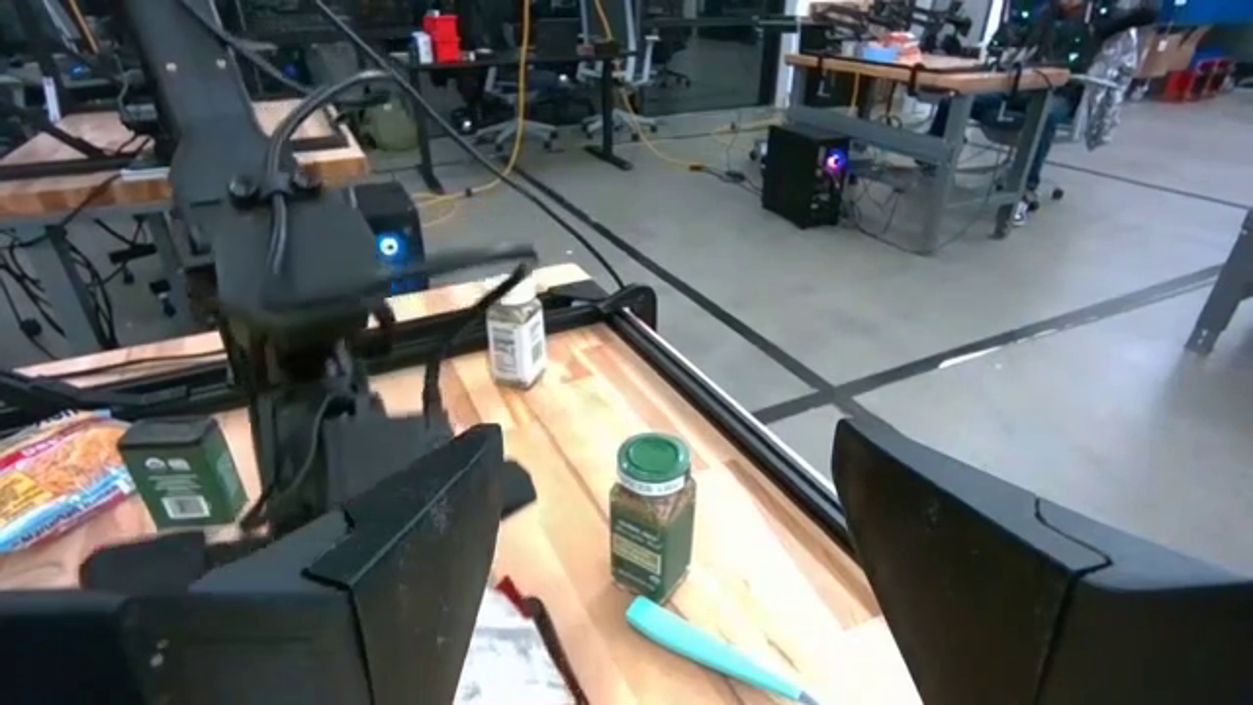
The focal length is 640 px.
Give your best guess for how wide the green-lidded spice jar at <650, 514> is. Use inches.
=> Approximately 2.1 inches.
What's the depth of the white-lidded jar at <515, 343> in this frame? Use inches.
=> It's roughly 24.1 inches from the lens.
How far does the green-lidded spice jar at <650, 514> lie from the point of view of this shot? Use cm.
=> 37.9 centimetres, roughly.
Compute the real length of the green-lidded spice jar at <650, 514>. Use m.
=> Around 0.112 metres long.
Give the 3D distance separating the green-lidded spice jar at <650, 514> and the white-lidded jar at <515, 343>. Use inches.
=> I'd say 11.1 inches.
